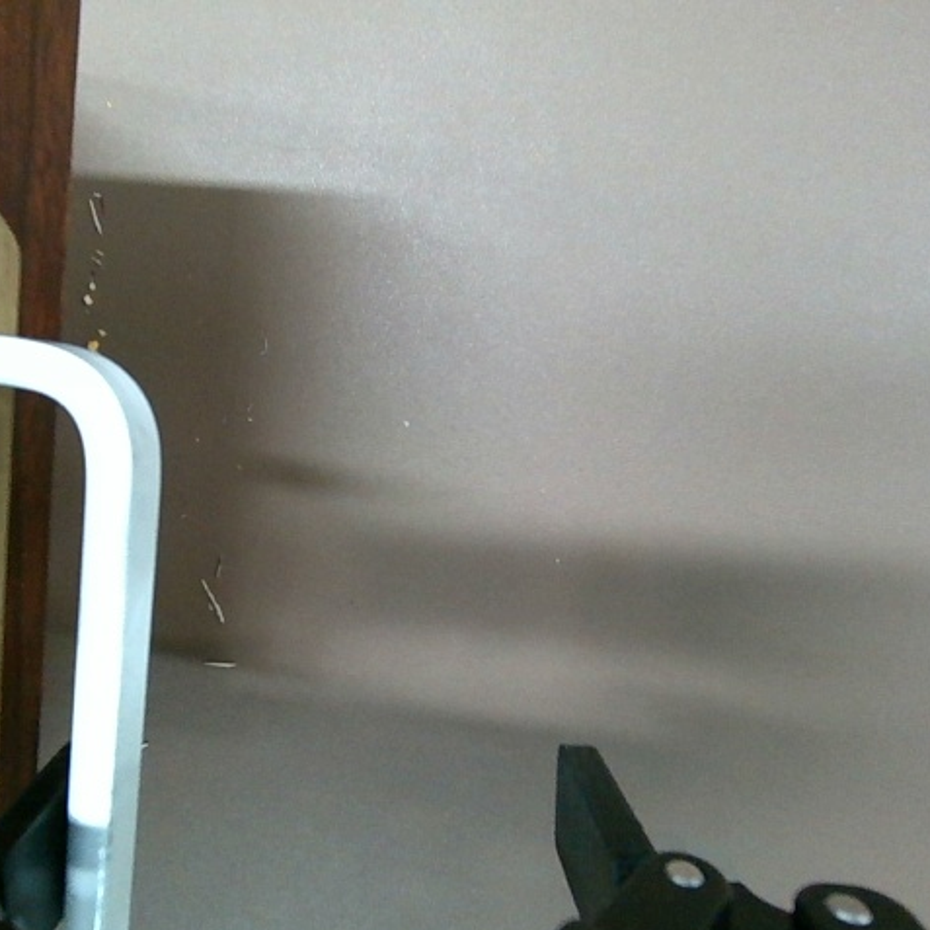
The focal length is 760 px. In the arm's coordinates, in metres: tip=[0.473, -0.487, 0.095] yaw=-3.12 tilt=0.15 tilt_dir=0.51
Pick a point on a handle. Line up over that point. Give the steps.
Handle: at (116, 624)
Going straight down, the gripper lands at: (394, 606)
Error right in the picture: about -0.023 m
Error up in the picture: about 0.049 m (as if seen from straight overhead; perspective puts the point's pixel below the landing spot)
Picture right, in the arm's axes = (cos(yaw), sin(yaw)) = (cos(-3.12), sin(-3.12)) = (-1.000, -0.022)
Picture up, in the arm's axes = (-sin(yaw), cos(yaw)) = (0.022, -1.000)
Move = error right * picture right + error up * picture up = -0.023 * (-1.000, -0.022) + 0.049 * (0.022, -1.000) = (0.024, -0.048) m
Target = tip + move = (0.473, -0.487) + (0.024, -0.048) = (0.497, -0.535) m
Distance to move = sqrt(0.024^2 + (-0.048)^2) = 0.054 m
Lined up to begin with (within 0.02 m)? 0.054 >= 0.02, so no
